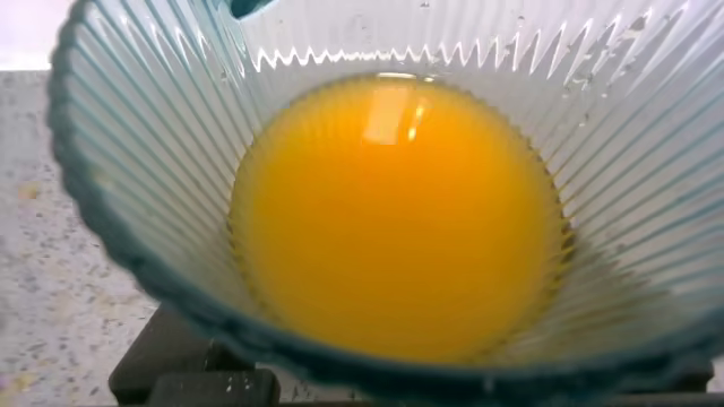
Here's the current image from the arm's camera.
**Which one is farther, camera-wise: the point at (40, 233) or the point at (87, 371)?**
the point at (40, 233)

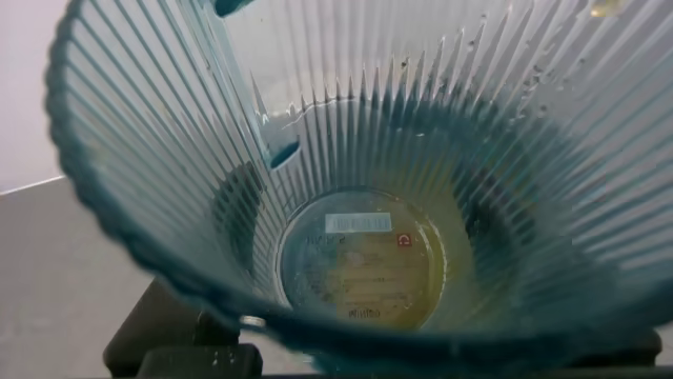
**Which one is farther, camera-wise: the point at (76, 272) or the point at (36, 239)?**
the point at (36, 239)

